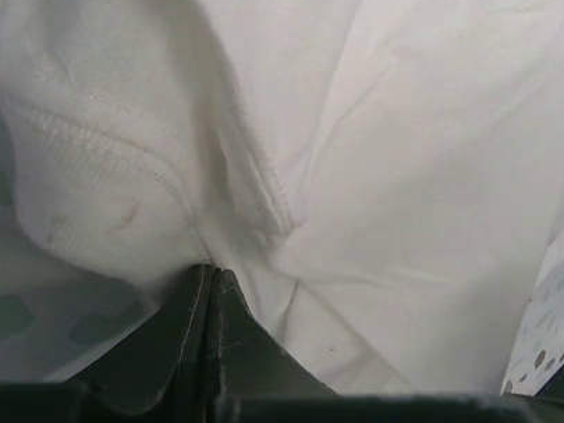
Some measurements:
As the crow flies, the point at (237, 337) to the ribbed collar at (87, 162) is 4.2 cm.
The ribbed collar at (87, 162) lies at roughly 9.7 cm from the camera.
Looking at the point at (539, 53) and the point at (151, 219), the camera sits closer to the point at (151, 219).
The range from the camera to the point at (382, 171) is 16.9 cm.
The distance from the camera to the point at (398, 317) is 20.5 cm.
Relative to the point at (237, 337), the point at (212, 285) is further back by 3.0 cm.
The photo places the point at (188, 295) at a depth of 11.6 cm.
